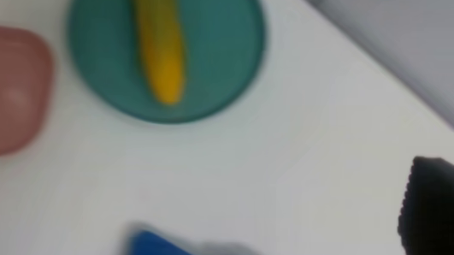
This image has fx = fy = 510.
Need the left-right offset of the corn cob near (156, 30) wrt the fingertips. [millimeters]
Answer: left: 26 mm
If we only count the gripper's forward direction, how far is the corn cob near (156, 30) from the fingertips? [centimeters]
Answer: 42.1 cm
